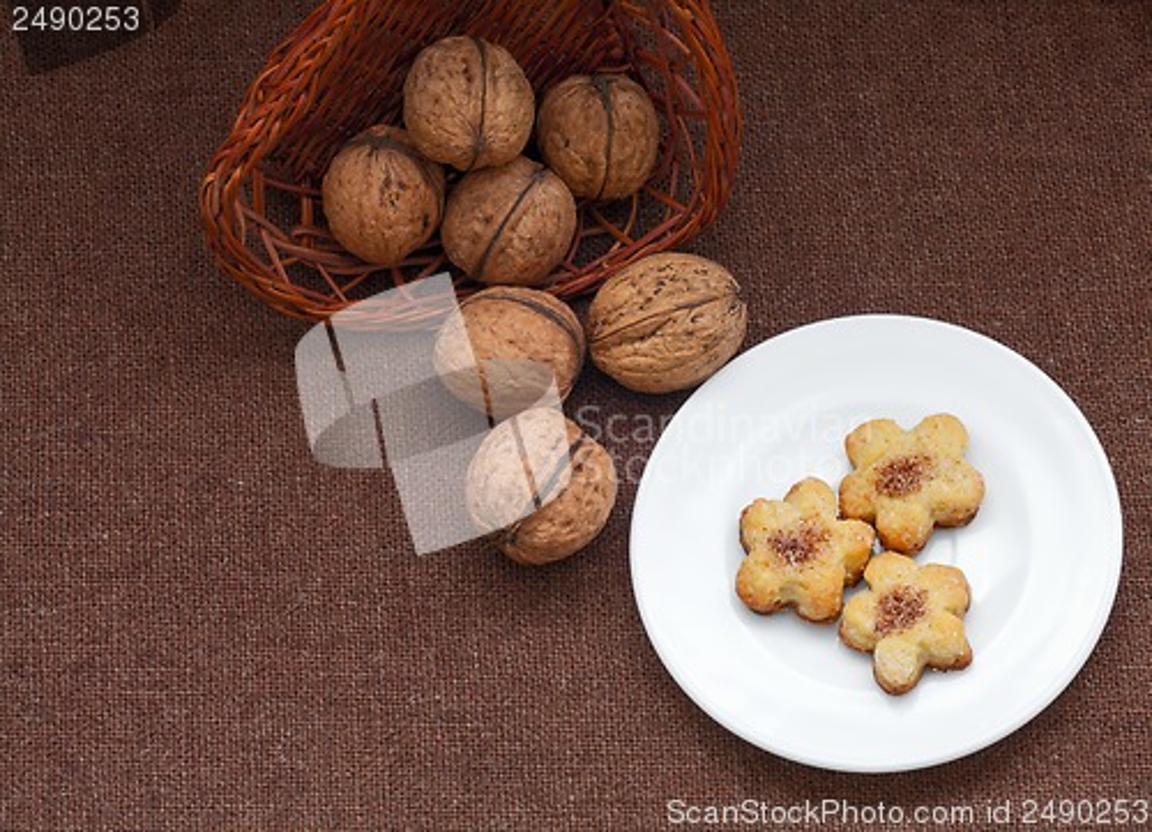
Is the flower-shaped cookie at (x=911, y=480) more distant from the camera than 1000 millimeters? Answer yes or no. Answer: No
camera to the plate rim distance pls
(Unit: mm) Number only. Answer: 756
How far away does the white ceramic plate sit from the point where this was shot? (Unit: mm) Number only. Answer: 773
